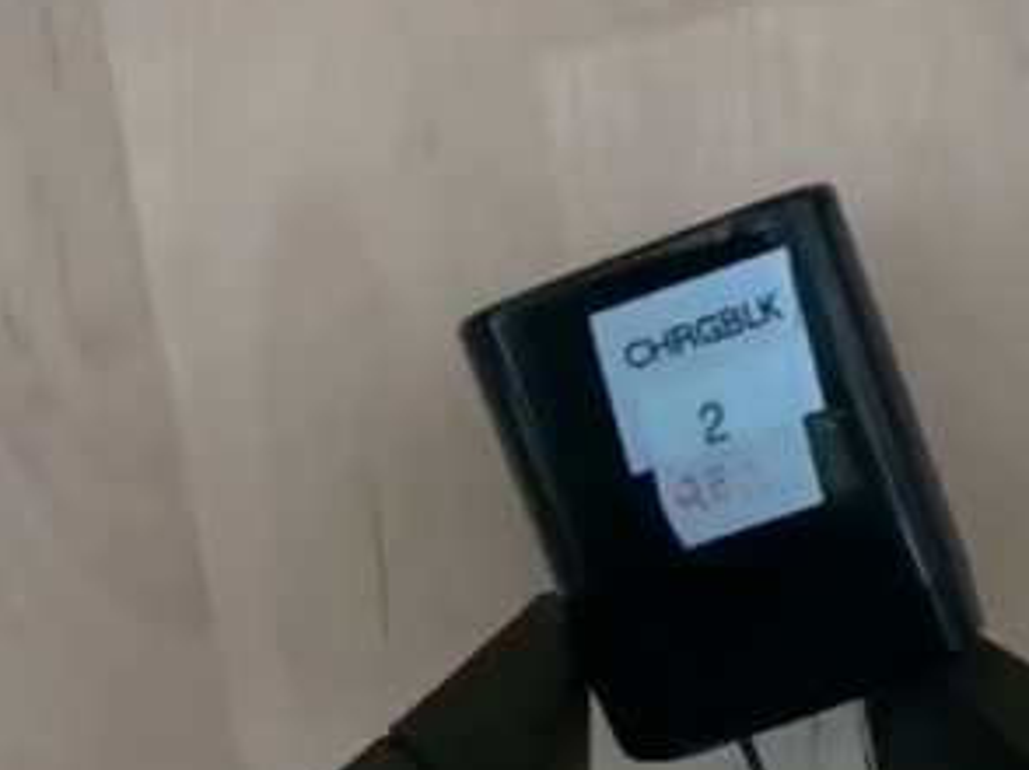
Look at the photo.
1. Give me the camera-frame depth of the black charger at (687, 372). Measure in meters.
Close to 0.085 m.
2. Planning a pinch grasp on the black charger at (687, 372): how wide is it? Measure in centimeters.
I'd say 3.0 cm.
